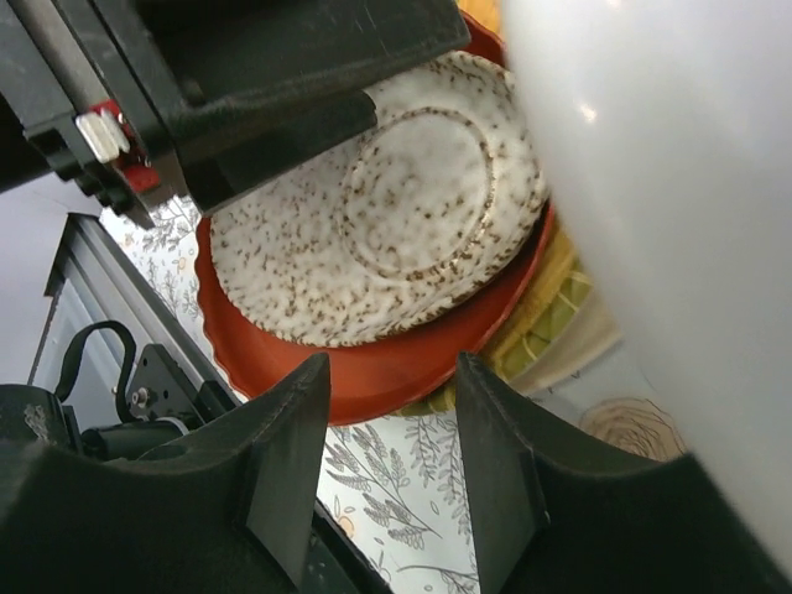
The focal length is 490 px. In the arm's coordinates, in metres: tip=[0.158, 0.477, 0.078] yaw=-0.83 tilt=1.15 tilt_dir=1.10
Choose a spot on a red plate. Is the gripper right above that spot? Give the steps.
Red plate: pixel (380, 376)
Going straight down, the gripper lands at: (435, 366)
Offset right in the picture ≈ -0.025 m
Offset up in the picture ≈ -0.004 m
Picture right, in the arm's axes = (cos(yaw), sin(yaw)) = (cos(-0.83), sin(-0.83)) = (0.675, -0.738)
Picture up, in the arm's axes = (-sin(yaw), cos(yaw)) = (0.738, 0.675)
Move = offset right × picture right + offset up × picture up = -0.025 × (0.675, -0.738) + (-0.004) × (0.738, 0.675) = (-0.020, 0.016) m
New position = tip + move = (0.158, 0.477) + (-0.020, 0.016) = (0.138, 0.493) m
Distance to move = √((-0.020)² + 0.016²) = 0.026 m
Lined up (within 0.02 m)? 0.026 ≥ 0.02, so no
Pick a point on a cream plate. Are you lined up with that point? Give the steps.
Cream plate: pixel (384, 232)
Going straight down, the gripper lands at: (435, 366)
Offset right in the picture ≈ -0.021 m
Offset up in the picture ≈ 0.051 m
Picture right, in the arm's axes = (cos(yaw), sin(yaw)) = (cos(-0.83), sin(-0.83)) = (0.675, -0.738)
Picture up, in the arm's axes = (-sin(yaw), cos(yaw)) = (0.738, 0.675)
Move = offset right × picture right + offset up × picture up = -0.021 × (0.675, -0.738) + 0.051 × (0.738, 0.675) = (0.023, 0.050) m
New position = tip + move = (0.158, 0.477) + (0.023, 0.050) = (0.181, 0.527) m
Distance to move = √(0.023² + 0.050²) = 0.055 m
Lined up (within 0.02 m)? 0.055 ≥ 0.02, so no
